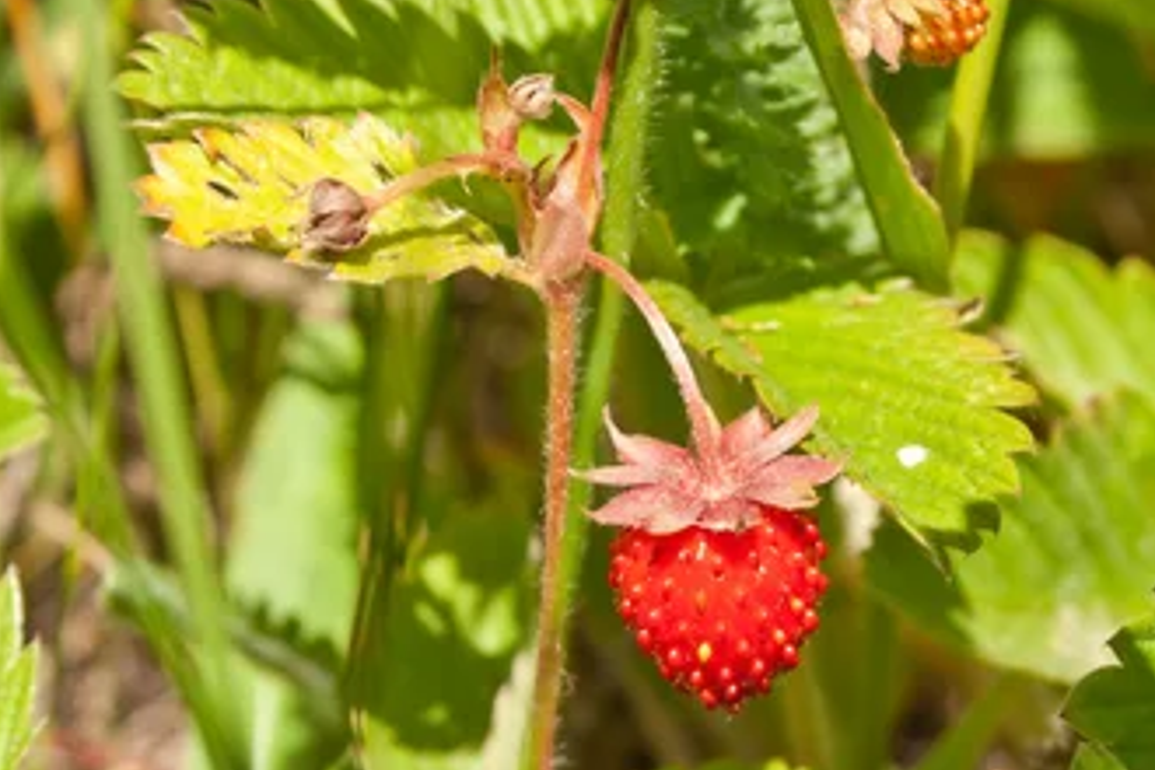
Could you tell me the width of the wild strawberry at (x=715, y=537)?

About 10 mm across.

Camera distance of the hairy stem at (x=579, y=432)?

Approximately 182 mm.

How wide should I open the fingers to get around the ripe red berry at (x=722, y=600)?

The ripe red berry at (x=722, y=600): about 10 mm.

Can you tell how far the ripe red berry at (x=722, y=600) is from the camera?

172 mm or so.

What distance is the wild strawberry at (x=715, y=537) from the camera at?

It's roughly 174 mm from the lens.

